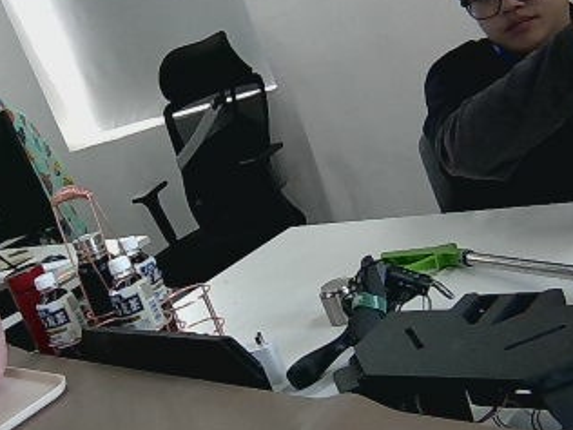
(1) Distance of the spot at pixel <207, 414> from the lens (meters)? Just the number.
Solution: 0.86
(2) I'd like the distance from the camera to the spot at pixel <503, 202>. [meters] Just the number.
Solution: 1.47
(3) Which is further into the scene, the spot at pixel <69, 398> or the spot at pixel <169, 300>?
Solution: spot at pixel <169, 300>
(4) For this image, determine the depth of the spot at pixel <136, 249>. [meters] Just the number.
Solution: 1.26
